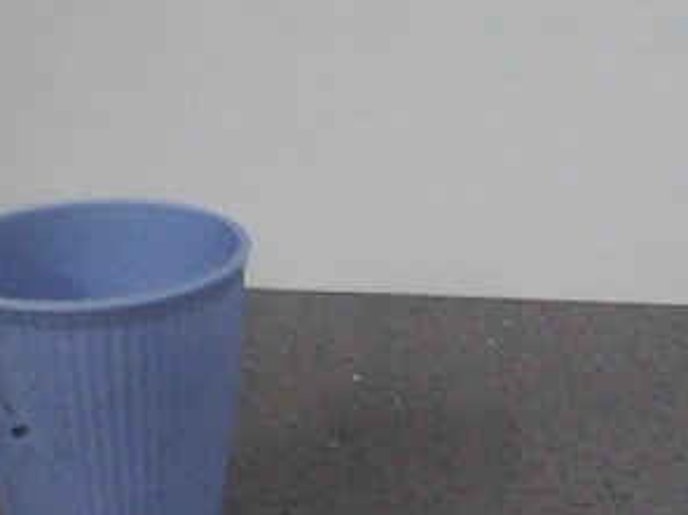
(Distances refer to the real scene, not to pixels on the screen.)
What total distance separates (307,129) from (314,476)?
7.50 inches

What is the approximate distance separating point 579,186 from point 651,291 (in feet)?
0.210

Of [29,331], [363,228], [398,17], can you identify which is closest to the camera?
[29,331]

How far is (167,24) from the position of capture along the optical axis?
0.524 metres

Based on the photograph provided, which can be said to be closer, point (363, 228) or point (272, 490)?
point (272, 490)

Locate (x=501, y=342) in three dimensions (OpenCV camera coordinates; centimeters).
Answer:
(7.0, 3.8, 49.9)

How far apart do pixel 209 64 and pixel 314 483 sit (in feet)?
0.712

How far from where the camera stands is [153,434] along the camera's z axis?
0.955 feet

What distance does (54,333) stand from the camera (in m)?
0.270

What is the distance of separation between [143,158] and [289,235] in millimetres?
76

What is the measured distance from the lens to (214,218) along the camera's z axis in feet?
1.079

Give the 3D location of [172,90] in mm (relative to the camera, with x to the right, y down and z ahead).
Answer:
(-78, -76, 534)

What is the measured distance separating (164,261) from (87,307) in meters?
0.075

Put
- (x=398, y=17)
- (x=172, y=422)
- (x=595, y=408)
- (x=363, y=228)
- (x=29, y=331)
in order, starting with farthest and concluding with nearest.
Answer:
(x=363, y=228) → (x=398, y=17) → (x=595, y=408) → (x=172, y=422) → (x=29, y=331)

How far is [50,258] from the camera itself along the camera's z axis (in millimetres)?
340

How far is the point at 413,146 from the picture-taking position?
1.743 feet

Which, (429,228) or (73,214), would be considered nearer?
(73,214)

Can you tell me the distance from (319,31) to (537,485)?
0.232m

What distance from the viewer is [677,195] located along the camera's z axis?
523mm

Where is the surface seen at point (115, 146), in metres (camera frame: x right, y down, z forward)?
(-0.106, -0.051, 0.545)

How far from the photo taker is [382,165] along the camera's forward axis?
1.761 ft

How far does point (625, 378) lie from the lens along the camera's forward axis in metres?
0.468

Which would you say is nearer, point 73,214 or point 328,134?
point 73,214
